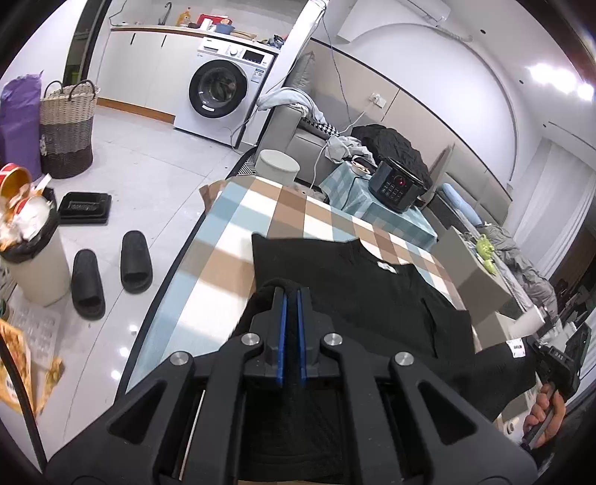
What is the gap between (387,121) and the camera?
2.509m

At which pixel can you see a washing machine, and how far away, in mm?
(220, 93), 1642 mm

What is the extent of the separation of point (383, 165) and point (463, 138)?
8.483 feet

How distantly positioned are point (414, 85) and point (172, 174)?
2901 mm

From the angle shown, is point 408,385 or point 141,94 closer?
point 408,385

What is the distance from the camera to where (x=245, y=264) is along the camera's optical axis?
36.3cm

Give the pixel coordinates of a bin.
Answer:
(33, 261)

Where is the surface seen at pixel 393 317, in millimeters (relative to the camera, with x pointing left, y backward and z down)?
(-192, -378, 160)

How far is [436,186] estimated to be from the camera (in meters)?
2.920

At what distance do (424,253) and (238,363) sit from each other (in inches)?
33.40

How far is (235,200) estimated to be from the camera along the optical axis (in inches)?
19.04

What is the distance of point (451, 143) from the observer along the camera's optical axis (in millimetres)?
2578

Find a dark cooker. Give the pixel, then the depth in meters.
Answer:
(396, 184), 1.157 meters

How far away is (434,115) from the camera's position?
2.382m

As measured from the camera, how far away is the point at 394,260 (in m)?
0.587

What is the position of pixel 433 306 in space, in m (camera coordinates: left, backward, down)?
(-0.336, -0.444, 0.175)

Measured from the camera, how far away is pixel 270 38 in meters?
1.479

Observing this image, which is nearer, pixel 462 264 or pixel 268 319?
pixel 268 319

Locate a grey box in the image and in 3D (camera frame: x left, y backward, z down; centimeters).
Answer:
[480, 276], at (-91.1, -80.5, 21.3)

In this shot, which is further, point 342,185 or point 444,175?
point 444,175

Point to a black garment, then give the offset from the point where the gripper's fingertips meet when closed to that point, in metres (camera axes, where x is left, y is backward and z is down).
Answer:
(354, 283), offset (-0.124, -0.296, 0.065)

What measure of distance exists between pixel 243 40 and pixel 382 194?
5.483ft

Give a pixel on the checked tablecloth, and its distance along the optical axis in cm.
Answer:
[238, 231], 41.2 cm
